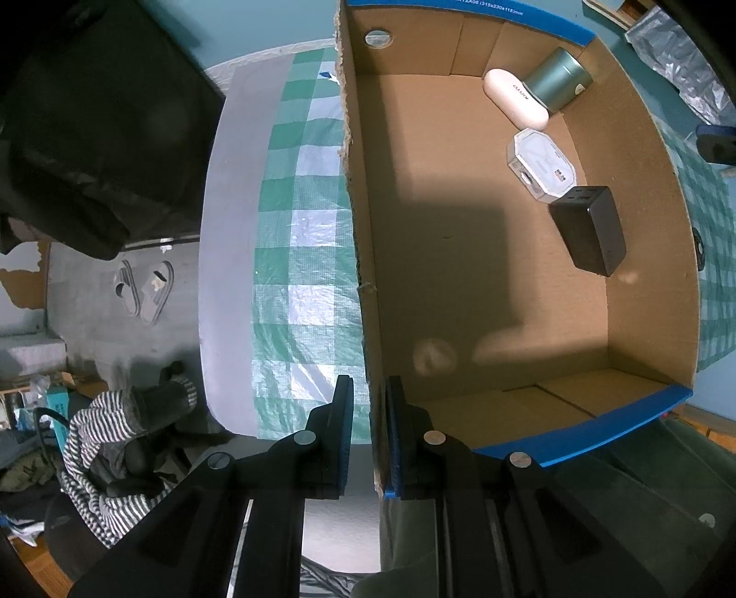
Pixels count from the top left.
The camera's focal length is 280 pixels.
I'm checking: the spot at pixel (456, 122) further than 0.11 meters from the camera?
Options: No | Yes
Yes

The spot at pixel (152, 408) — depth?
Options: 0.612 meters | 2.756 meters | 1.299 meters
0.612 meters

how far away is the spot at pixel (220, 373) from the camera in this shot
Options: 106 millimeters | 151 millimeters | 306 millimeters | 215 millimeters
215 millimeters

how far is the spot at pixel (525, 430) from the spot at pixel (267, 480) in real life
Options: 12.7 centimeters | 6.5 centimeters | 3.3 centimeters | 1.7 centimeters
12.7 centimeters

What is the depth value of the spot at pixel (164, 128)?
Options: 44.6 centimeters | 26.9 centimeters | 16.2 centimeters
44.6 centimeters

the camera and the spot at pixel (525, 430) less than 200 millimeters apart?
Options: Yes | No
Yes

